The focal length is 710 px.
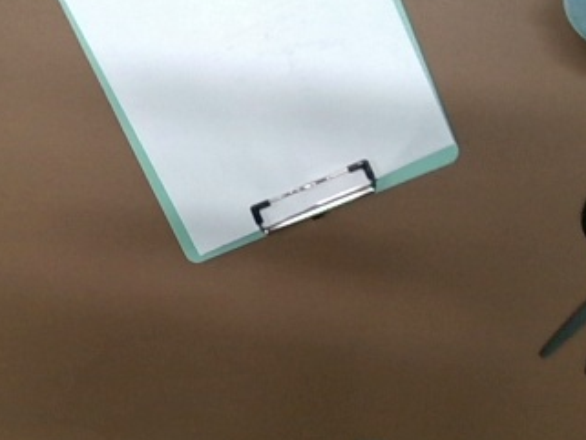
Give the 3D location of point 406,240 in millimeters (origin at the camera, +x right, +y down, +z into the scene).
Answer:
(85, 15, 557)

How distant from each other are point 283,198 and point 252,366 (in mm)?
150

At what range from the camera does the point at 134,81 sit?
0.518m

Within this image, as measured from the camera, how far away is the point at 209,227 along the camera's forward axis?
552mm

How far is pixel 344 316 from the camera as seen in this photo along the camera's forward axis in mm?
578

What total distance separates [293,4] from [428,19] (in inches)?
3.72

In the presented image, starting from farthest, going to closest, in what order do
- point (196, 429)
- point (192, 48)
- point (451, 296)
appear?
1. point (196, 429)
2. point (451, 296)
3. point (192, 48)

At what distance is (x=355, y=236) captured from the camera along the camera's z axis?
0.557 metres

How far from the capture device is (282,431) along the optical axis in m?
0.613

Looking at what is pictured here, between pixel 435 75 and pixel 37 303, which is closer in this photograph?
pixel 435 75

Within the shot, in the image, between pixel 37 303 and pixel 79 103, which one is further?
pixel 37 303

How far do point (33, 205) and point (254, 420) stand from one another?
261 mm

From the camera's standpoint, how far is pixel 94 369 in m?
0.598

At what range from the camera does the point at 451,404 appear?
60.0 centimetres

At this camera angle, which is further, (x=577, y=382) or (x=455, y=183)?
(x=577, y=382)

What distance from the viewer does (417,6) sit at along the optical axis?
503mm

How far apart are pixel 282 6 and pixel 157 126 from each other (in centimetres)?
12.7

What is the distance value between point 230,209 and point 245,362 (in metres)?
0.135

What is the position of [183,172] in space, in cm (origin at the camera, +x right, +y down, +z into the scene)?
(-8.5, -3.7, 53.9)

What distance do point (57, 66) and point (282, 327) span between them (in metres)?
0.273

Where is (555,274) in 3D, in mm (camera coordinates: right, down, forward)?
(196, 41, 564)

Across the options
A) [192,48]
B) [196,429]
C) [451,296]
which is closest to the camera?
[192,48]

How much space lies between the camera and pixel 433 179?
542 mm
